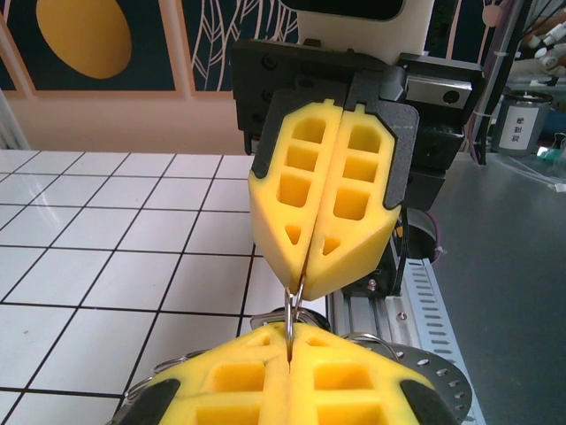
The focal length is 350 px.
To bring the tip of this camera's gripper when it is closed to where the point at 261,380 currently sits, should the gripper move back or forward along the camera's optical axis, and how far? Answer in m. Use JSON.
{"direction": "back", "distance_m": 0.022}

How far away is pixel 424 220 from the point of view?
1.766 feet

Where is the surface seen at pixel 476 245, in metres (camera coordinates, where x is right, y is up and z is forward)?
(0.279, -0.045, 0.496)

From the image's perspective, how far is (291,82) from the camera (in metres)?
0.144

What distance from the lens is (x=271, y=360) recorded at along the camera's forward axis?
0.071 meters

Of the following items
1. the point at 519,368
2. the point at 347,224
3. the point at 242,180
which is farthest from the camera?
the point at 242,180

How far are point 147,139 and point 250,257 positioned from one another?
17.88 inches

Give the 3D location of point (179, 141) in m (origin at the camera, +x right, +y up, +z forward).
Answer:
(-0.228, 0.163, 0.777)

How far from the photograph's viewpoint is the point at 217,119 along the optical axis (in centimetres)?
74.5

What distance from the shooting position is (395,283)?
41.8 cm

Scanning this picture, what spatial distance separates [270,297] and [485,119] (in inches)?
21.57

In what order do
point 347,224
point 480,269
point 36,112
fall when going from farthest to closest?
point 36,112 > point 480,269 > point 347,224

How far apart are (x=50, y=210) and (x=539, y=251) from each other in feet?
2.475

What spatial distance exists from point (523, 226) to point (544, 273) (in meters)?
0.099

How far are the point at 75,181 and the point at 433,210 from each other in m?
0.639

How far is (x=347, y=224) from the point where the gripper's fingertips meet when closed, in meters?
0.040

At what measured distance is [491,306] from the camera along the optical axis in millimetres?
413

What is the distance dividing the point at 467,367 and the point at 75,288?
46.6cm

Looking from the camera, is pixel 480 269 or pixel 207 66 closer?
pixel 480 269

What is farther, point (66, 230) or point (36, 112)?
point (36, 112)

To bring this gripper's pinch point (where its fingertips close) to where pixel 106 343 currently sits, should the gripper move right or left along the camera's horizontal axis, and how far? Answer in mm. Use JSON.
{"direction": "left", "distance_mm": 193}

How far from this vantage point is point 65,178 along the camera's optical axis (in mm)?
658

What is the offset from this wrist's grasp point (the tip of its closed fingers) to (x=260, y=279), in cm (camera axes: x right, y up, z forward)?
(-2.8, -4.9, 35.8)

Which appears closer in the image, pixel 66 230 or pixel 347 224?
pixel 347 224

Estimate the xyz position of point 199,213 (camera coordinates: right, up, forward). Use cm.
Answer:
(-13.2, 0.1, 56.5)

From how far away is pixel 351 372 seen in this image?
0.236 ft

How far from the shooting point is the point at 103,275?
45.9cm
